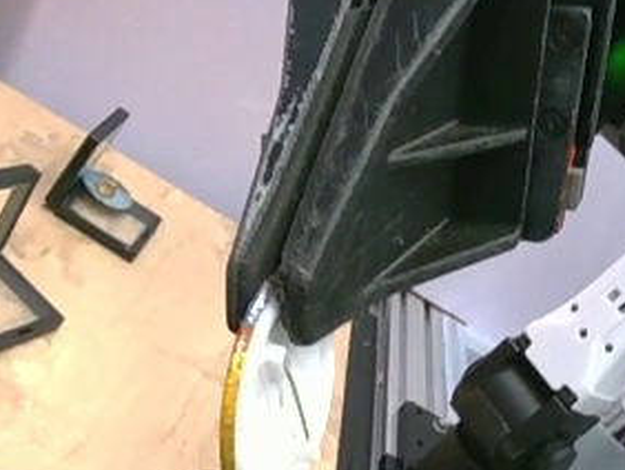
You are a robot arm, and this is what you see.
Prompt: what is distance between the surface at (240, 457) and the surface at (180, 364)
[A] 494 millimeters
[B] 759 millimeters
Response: A

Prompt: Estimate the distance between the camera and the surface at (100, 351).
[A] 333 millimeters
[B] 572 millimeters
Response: B

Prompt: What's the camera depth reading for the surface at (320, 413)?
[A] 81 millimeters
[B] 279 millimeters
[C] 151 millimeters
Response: C

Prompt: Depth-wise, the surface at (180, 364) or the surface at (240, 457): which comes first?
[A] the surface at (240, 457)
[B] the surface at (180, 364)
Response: A

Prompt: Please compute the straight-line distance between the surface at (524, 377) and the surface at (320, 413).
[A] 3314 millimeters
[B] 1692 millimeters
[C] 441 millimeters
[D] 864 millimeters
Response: C

